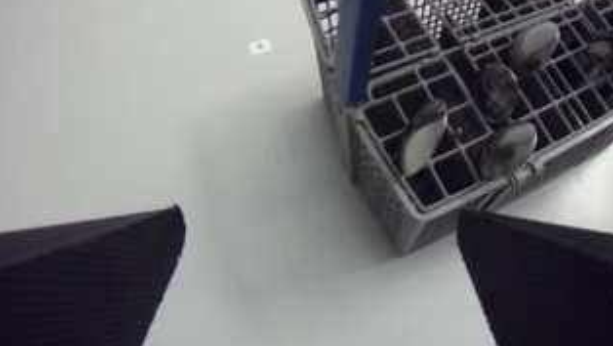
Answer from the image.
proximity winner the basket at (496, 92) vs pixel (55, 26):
basket at (496, 92)
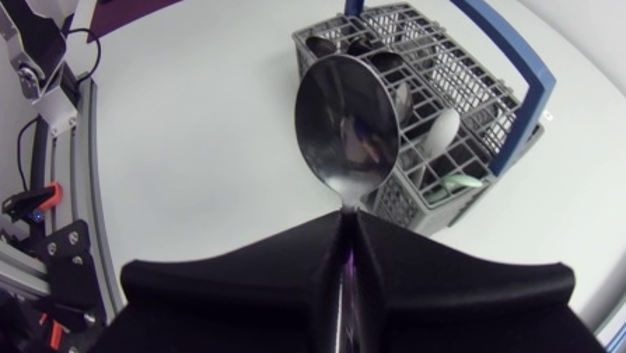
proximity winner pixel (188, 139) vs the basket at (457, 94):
basket at (457, 94)
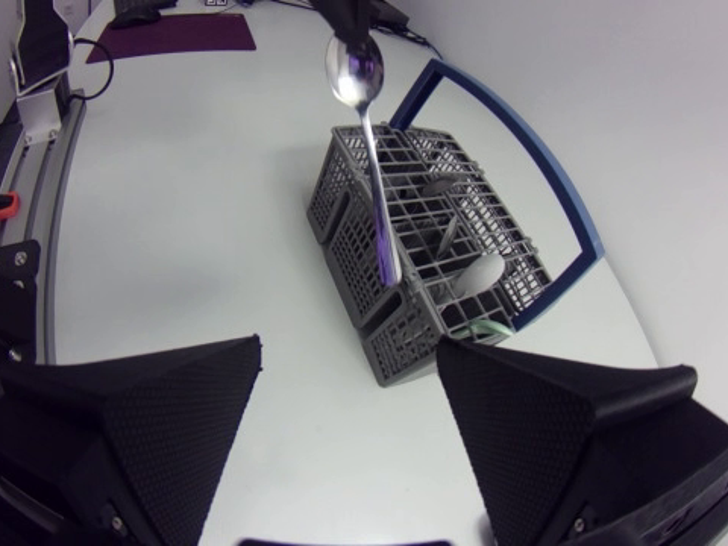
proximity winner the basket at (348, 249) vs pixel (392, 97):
basket at (348, 249)
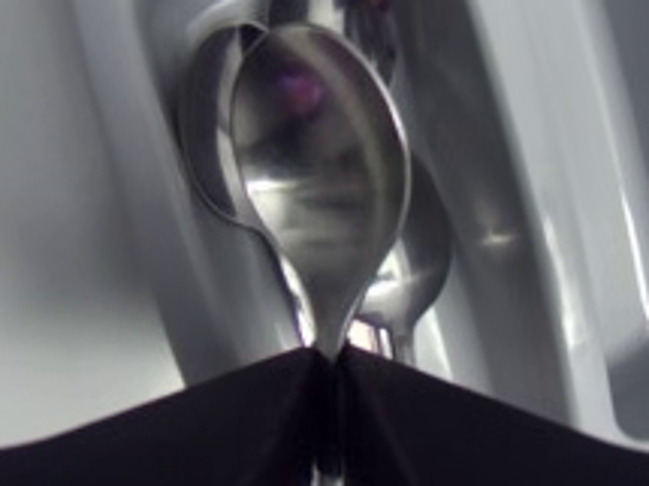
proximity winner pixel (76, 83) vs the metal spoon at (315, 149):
metal spoon at (315, 149)
